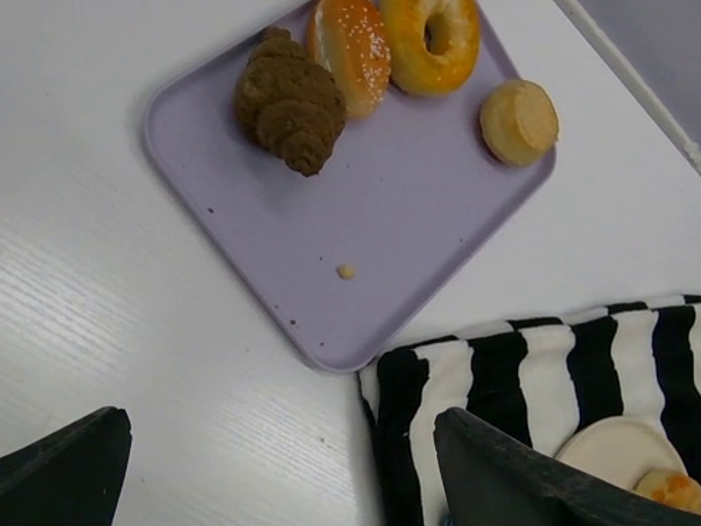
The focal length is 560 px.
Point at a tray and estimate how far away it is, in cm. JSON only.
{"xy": [409, 196], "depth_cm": 41.6}
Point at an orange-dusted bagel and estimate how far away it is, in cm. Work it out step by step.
Location: (346, 36)
Edge pixels: (318, 62), (387, 47)
Size in pixels = √((387 − 318)² + (62 − 47)²) = 71 px
Physical size ≈ 4.7 cm
Depth = focal length × physical size ÷ size in pixels = 560 × 4.7 ÷ 71 = 37.1 cm
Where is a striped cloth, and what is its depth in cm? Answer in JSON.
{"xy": [668, 362], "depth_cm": 52.7}
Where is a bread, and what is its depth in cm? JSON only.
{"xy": [666, 486], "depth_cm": 47.9}
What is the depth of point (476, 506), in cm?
11.3
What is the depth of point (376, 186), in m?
0.404
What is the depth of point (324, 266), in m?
0.384
